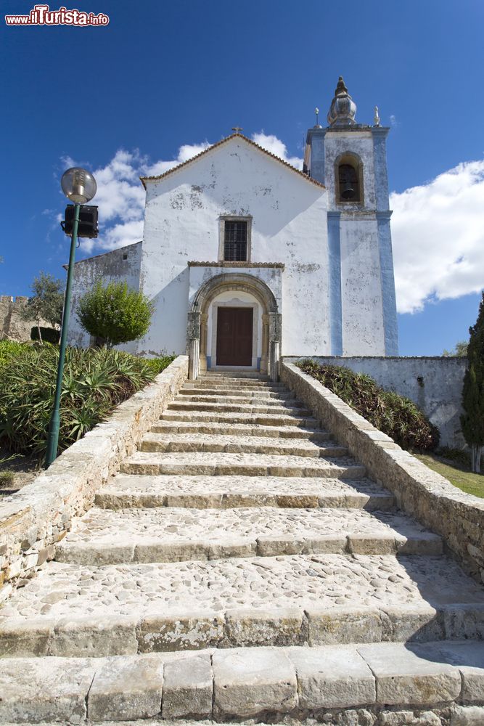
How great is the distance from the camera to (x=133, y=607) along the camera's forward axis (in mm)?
2535

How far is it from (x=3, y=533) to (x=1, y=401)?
422 centimetres

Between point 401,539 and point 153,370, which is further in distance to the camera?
point 153,370

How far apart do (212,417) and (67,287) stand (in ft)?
11.5

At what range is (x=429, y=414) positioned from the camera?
36.0 feet

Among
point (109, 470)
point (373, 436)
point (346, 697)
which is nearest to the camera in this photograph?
point (346, 697)

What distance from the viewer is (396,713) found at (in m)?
2.13

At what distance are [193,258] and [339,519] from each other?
38.2 ft

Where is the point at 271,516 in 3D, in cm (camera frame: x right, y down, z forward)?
(30, 160, 398)

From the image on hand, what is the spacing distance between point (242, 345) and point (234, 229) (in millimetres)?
4342

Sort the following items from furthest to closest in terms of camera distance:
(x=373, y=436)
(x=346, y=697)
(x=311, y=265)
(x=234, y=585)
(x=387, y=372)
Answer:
(x=311, y=265), (x=387, y=372), (x=373, y=436), (x=234, y=585), (x=346, y=697)

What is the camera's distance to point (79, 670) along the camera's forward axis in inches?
85.1

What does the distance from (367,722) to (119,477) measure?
11.5 feet

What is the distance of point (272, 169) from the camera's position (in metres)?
14.7

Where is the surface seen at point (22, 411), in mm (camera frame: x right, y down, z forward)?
(-3420, 751, 5938)

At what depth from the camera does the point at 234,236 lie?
1422cm

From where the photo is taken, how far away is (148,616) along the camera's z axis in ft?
7.87

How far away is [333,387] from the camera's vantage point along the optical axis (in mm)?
10000

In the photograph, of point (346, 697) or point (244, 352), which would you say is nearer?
point (346, 697)

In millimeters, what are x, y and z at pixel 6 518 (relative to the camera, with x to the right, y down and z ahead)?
(-1665, 1099, 2695)

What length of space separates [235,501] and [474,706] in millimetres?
2507

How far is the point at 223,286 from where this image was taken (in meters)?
13.0

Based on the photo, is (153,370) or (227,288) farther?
(227,288)
